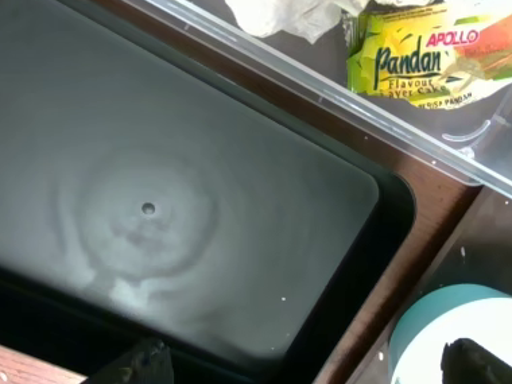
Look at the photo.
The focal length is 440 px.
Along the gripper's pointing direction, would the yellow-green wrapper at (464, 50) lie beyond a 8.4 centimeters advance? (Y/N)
Y

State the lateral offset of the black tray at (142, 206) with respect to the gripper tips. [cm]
Left 9.9 centimeters

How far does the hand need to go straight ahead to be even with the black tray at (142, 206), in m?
0.169 meters

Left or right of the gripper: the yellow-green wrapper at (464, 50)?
Right

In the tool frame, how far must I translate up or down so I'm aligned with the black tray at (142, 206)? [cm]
Down 4.6 centimeters

